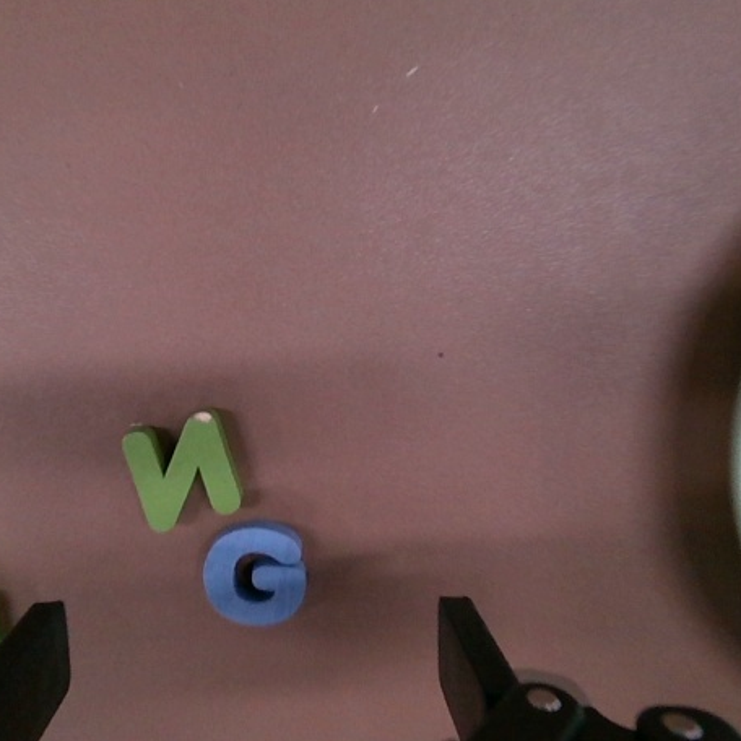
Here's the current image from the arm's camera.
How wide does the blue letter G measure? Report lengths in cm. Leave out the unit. 3.1
